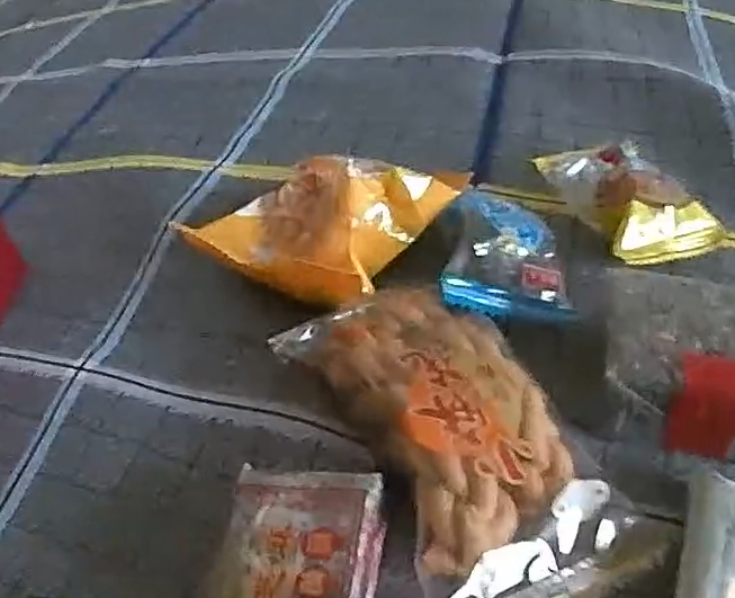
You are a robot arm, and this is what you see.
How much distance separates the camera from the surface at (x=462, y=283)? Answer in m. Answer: Looks like 0.179 meters.
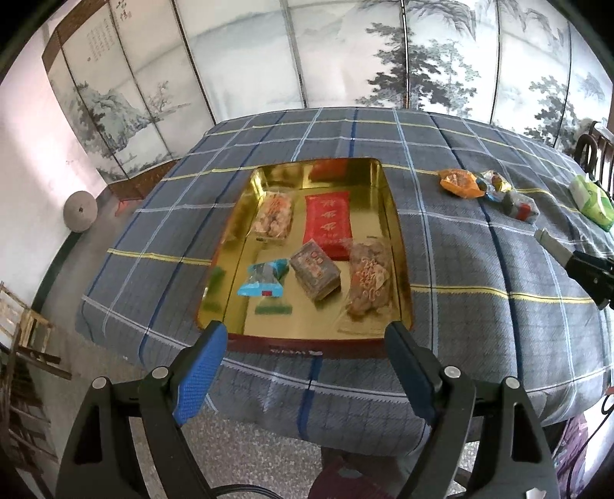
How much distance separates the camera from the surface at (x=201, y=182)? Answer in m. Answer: Looks like 0.412 meters.
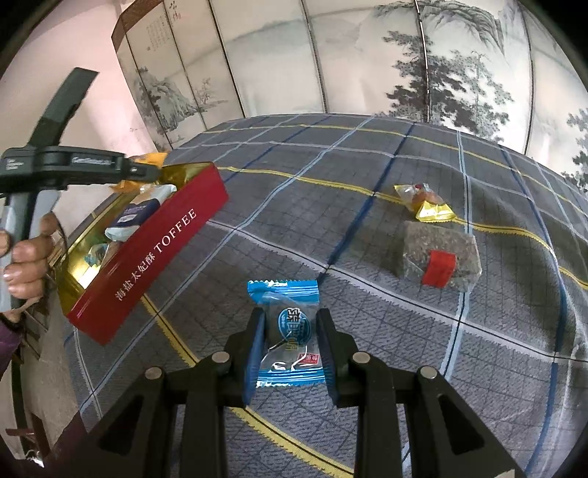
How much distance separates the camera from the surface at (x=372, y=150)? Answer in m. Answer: Looks like 0.293 meters.
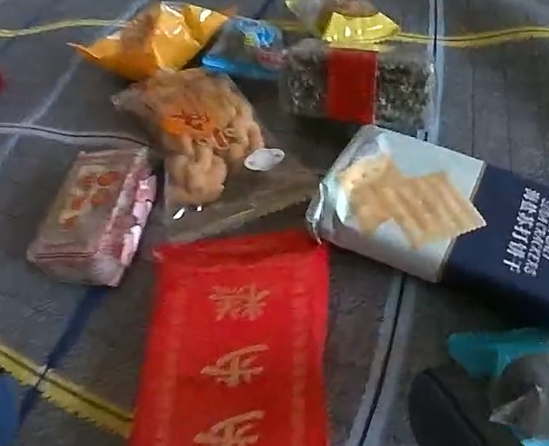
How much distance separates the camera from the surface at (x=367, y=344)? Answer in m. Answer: Looks like 0.141 meters.
